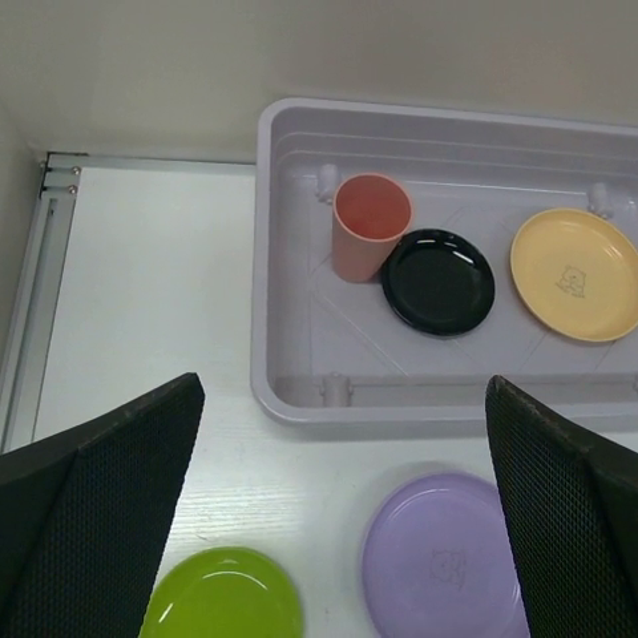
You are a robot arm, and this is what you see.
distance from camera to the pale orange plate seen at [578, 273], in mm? about 722 mm
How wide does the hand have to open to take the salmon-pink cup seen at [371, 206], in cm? about 8.3 cm
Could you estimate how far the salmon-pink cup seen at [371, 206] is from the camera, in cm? about 60.4 cm
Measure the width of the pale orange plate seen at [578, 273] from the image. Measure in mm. about 200 mm
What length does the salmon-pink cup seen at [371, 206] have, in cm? about 12.0 cm
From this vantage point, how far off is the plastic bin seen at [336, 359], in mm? about 623 mm
